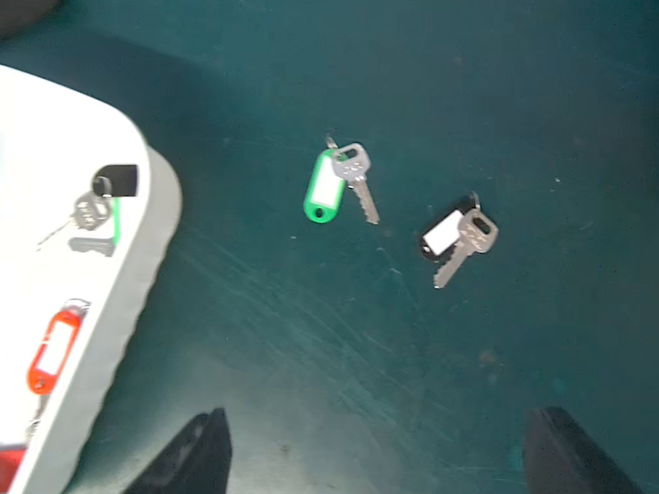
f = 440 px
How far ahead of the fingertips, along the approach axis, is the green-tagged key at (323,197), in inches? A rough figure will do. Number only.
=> 8
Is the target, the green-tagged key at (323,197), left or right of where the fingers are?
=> left
